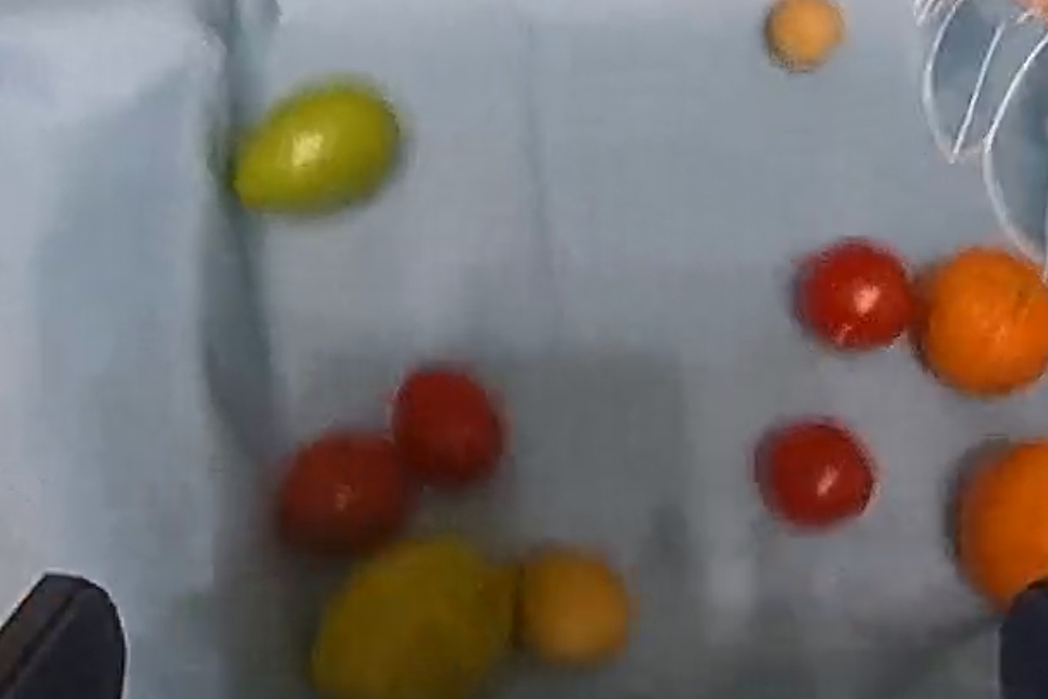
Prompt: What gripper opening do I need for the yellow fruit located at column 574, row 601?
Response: 2.3 cm.

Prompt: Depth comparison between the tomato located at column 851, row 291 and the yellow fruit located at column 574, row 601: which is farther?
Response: The tomato.

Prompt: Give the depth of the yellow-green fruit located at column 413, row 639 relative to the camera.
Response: 19.1 cm.

